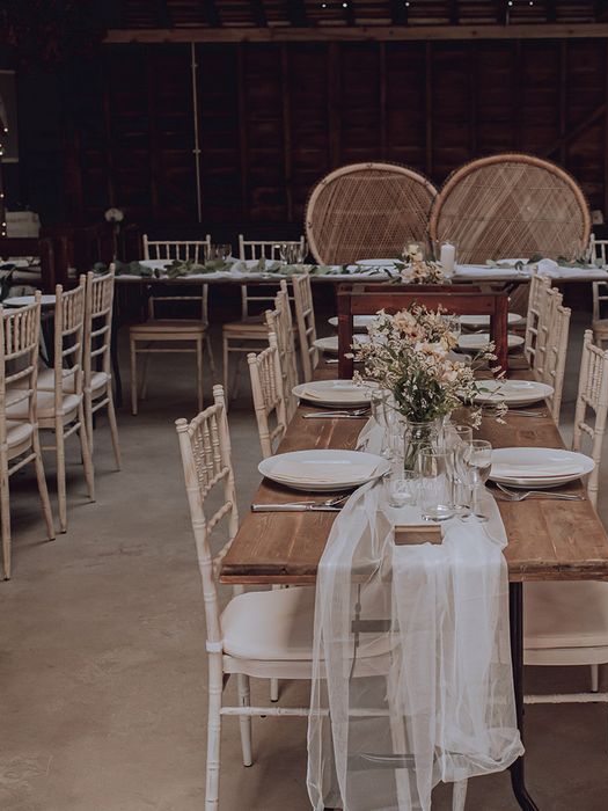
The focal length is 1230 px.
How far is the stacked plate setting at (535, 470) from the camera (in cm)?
309.2
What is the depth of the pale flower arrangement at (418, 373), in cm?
291.8
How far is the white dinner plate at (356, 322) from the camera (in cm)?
684.4
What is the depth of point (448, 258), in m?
6.629
